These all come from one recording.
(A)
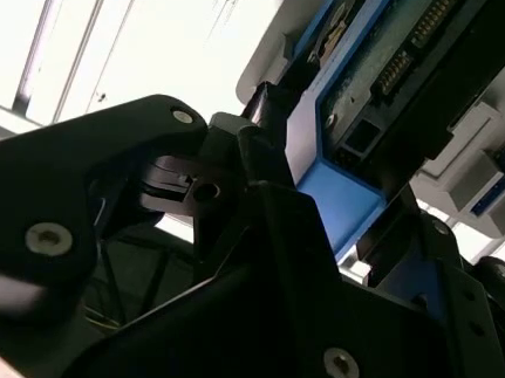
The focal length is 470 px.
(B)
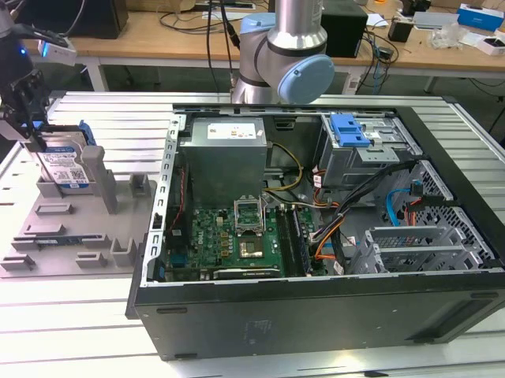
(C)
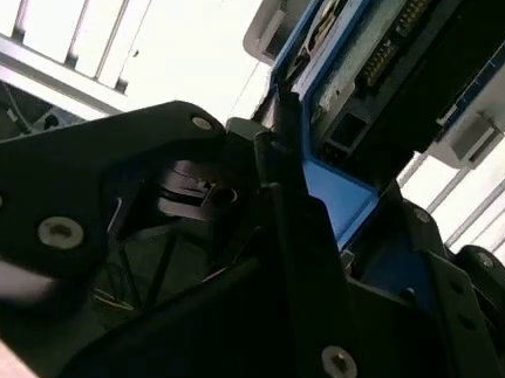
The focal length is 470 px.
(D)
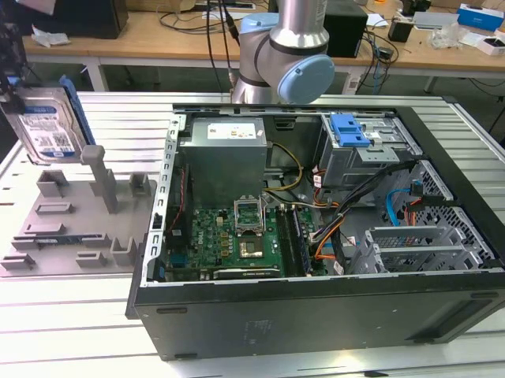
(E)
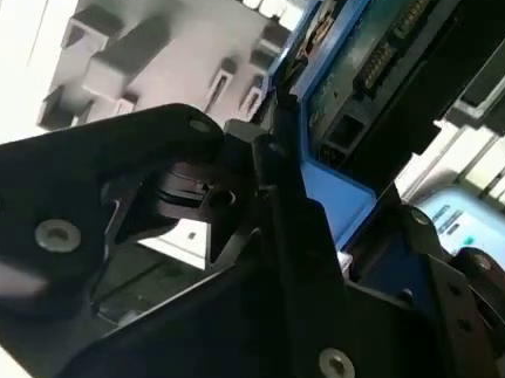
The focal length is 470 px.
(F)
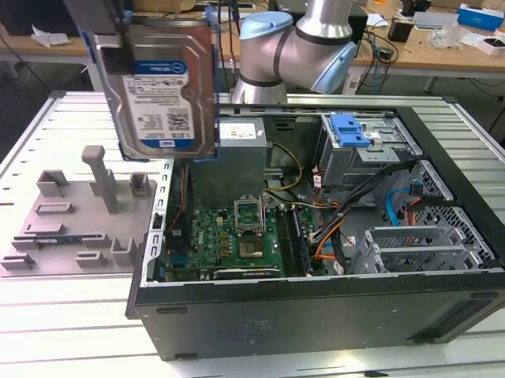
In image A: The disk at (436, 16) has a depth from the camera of 10 cm.
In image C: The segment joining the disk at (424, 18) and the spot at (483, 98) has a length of 27 cm.
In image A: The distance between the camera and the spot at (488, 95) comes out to 25 cm.
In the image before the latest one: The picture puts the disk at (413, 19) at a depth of 10 cm.
